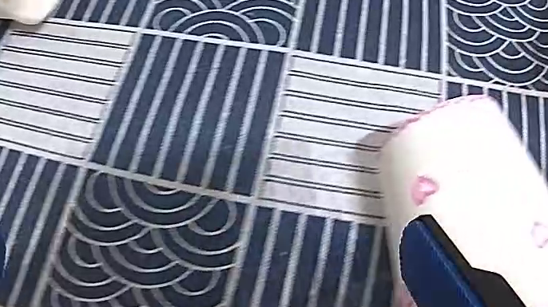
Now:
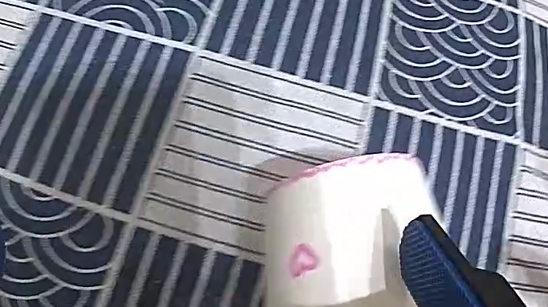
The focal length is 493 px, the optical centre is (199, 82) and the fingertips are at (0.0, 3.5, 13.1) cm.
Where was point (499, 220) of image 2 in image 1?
out of view
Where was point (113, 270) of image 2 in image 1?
[241, 249]
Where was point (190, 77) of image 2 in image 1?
[287, 74]
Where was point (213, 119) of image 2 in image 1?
[314, 106]
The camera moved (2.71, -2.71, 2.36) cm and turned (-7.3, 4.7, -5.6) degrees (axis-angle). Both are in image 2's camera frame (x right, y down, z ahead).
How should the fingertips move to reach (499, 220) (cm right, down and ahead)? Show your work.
Same point in image 1: out of view, so can't triangulate
Depth by eye ~ 17.4 cm
Right of the camera ~ 12.7 cm
Down from the camera ~ 5.8 cm
Offset = (right, down, depth) - fingertips = (12.7, 5.8, 17.4) - (0.0, 3.5, 13.1) = (12.7, 2.3, 4.3) cm
Is that point where the fingertips would close? no
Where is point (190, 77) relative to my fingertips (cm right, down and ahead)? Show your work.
Same point in image 1: (287, 74)
Lens distortion: small
Corrected for the turn = (287, 74) rotated by (7.3, -4.7, 5.6) degrees = (250, 18)
Parallax in x = 250 - 190 = 60 px
Pixels from centre = 250 - 199 = 51 px
Depth = (focal length * move right - pixels from centre * move ahead) / parallax = (493 * 2.71 - 51 * 2.36) / 60 = (1336.03 - 120.36) / 60 = 1215.67 / 60 = 20.3 cm
Right of the camera = (x - centre x) * depth / focal length = (190 - 199) * 20.3 / 493 = -0.4 cm
Down from the camera = (y - centre y) * depth / focal length = (77 - 82) * 20.3 / 493 = -0.2 cm
Offset = (right, down, depth) - fingertips = (-0.4, -0.2, 20.3) - (0.0, 3.5, 13.1) = (-0.4, -3.7, 7.2) cm
Is that point where the fingertips would close? no
